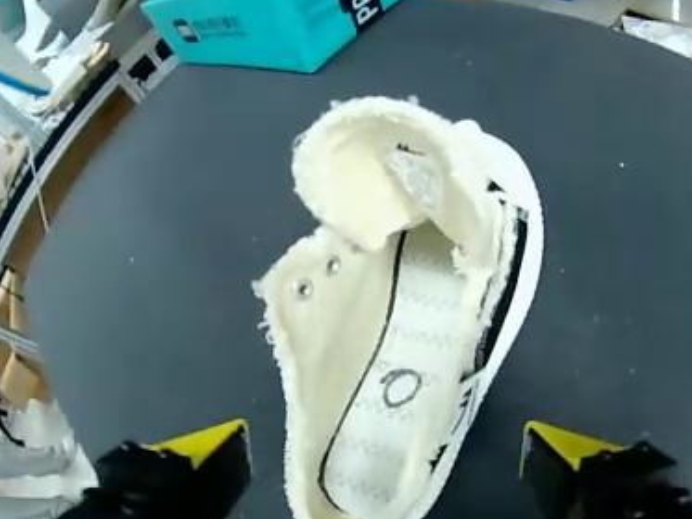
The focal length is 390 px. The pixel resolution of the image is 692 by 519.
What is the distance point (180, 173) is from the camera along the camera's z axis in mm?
416

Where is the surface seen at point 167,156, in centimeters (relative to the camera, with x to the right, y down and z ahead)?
(-22.8, -13.1, 44.7)

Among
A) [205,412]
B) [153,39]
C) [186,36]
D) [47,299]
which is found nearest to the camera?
[205,412]

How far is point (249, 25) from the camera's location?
15.13 inches

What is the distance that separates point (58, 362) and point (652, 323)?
0.577 metres

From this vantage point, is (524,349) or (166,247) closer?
(524,349)

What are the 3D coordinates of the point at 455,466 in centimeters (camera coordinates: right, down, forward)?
(6.1, 11.8, 19.3)

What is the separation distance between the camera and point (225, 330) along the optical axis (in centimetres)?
29.2

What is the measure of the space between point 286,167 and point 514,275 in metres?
0.233

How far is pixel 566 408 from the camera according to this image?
0.183 m

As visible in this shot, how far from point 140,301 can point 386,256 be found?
26.3 cm

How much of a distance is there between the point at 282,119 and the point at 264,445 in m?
0.311

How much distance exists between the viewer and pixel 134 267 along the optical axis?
37.3 cm

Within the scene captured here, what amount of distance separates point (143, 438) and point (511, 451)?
28.7 cm

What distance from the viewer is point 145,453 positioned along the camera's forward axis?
0.225ft

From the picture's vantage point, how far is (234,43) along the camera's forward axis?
0.440 m

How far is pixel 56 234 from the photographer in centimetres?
50.6

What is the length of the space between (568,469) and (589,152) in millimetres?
266

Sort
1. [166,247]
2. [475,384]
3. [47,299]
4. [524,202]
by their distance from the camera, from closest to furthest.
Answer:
[475,384] → [524,202] → [166,247] → [47,299]

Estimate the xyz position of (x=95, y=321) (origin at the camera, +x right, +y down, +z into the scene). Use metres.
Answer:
(-0.281, 0.064, 0.365)

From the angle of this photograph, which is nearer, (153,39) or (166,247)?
(166,247)

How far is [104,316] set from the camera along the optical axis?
1.185 feet
